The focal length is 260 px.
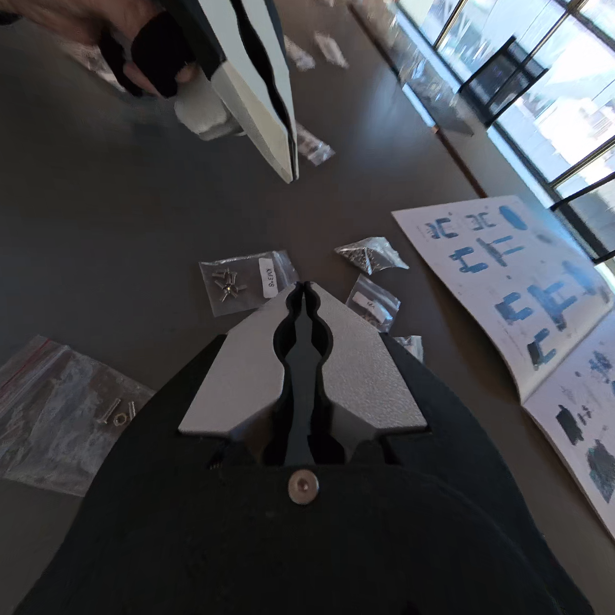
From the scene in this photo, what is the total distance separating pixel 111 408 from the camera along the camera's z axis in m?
0.119

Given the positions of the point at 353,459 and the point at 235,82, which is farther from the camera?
the point at 235,82

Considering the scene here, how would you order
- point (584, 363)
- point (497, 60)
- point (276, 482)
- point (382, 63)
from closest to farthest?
1. point (276, 482)
2. point (584, 363)
3. point (382, 63)
4. point (497, 60)

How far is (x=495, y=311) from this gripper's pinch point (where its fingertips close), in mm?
196

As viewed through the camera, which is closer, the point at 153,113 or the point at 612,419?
the point at 153,113

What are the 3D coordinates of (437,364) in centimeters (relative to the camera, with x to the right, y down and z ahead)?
(10.0, 4.4, 19.9)

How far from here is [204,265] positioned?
0.546 feet

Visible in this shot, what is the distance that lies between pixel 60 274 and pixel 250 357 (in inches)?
4.96

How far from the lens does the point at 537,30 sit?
2.548 metres

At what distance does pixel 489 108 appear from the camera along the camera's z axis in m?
1.996

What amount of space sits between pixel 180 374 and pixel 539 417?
0.883 ft

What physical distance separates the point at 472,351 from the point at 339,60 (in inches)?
17.48

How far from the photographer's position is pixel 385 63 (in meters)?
0.452

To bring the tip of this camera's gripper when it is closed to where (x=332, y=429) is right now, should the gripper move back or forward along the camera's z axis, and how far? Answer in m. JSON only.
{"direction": "back", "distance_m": 0.081}

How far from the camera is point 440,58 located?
3349mm

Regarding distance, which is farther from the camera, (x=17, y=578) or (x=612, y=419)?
(x=612, y=419)

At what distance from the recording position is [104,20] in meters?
0.149

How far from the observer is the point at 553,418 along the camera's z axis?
0.213 metres

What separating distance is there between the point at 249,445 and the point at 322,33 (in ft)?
1.901

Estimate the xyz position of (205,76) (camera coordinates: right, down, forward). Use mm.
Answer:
(-57, -129, 144)

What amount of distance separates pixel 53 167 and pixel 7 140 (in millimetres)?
28

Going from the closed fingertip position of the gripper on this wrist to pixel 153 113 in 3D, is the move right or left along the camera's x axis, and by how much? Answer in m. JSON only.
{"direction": "left", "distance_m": 0.122}

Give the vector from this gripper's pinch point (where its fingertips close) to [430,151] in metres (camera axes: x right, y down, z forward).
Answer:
(0.176, -0.207, 0.211)

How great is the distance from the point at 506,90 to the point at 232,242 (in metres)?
2.800

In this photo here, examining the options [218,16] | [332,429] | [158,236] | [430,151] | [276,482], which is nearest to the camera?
[276,482]

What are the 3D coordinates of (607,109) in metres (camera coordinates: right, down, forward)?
(2.616, -1.729, 2.252)

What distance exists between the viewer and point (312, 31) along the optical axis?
1.301ft
